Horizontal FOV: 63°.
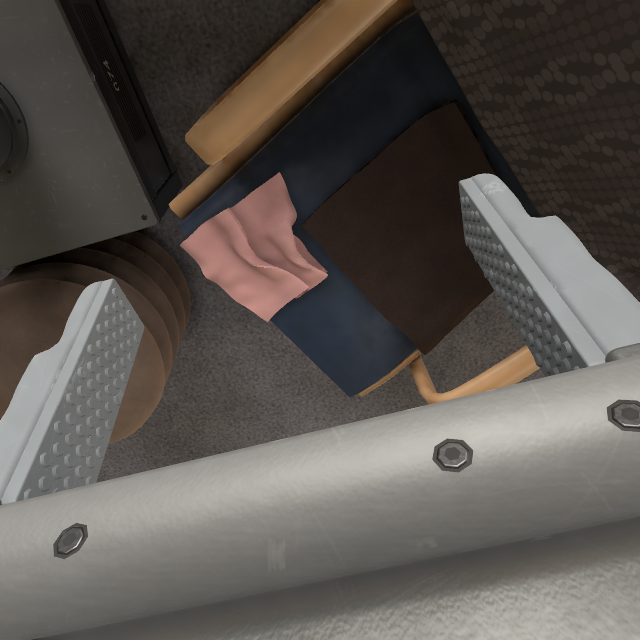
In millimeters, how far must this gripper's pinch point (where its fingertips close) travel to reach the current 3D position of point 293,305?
791

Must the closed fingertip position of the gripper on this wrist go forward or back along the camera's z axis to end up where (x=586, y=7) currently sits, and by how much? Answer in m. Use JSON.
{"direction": "forward", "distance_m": 0.374}

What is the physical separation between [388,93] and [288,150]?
0.188 meters

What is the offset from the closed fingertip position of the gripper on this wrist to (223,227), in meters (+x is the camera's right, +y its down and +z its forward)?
(-0.148, -0.132, 0.687)

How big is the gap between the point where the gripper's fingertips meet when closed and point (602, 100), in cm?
61.0

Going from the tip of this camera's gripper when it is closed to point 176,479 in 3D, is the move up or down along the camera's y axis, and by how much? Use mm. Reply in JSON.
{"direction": "down", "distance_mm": 40}

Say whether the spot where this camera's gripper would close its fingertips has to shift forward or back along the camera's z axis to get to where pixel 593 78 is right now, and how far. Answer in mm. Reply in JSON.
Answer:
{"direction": "forward", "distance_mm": 434}

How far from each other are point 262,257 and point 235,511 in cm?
83.7

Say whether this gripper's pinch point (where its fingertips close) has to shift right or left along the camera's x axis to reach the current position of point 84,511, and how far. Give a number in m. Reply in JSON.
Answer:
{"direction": "left", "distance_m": 0.023}

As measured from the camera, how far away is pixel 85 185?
0.915 m

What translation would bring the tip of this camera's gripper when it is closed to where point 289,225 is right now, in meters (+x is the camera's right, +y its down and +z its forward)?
(-0.041, -0.136, 0.691)

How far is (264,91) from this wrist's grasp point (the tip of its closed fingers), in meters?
0.595

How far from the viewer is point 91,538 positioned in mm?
67

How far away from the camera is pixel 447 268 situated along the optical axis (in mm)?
980

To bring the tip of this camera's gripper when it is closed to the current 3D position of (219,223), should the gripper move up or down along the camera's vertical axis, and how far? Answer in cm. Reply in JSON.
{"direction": "up", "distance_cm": 13.8}

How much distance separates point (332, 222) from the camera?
0.889 m

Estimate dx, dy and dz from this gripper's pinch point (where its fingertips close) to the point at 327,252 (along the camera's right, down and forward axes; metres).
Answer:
(0.022, -0.100, 0.752)

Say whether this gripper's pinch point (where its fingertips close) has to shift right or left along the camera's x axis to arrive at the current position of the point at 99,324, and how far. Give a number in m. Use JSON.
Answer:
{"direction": "left", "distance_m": 0.050}

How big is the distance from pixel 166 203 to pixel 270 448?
1.030 meters

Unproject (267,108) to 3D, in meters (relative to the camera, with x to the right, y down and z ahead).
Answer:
(-0.070, -0.280, 0.685)
